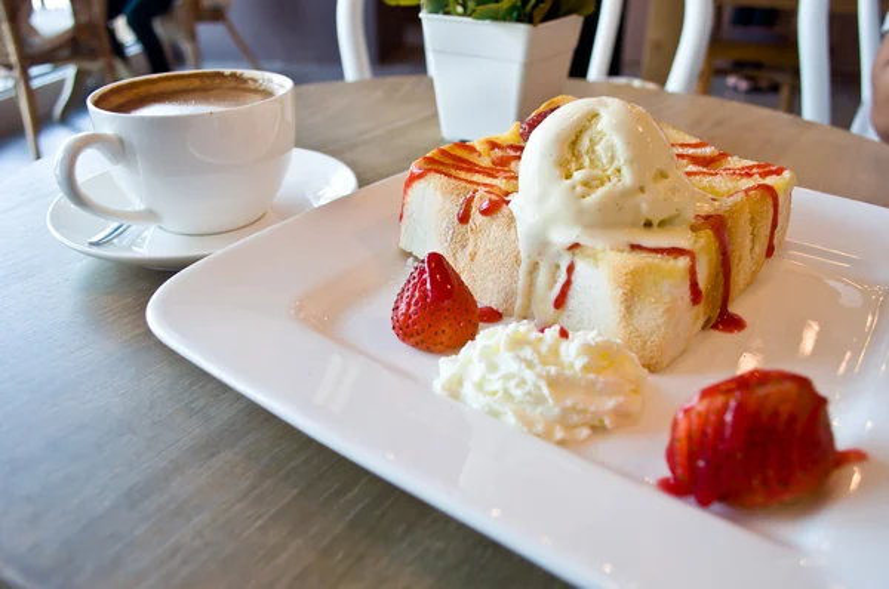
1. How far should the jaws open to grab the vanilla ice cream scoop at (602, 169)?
Roughly 0.062 m.
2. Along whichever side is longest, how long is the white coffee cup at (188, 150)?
Probably 0.096 m.
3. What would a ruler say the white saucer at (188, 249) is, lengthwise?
It measures roughly 0.128 m.
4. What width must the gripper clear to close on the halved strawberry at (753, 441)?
Maybe 0.037 m.
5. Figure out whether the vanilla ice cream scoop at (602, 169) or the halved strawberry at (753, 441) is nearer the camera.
Looks like the halved strawberry.
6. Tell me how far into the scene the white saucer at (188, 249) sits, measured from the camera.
0.422 m or so.
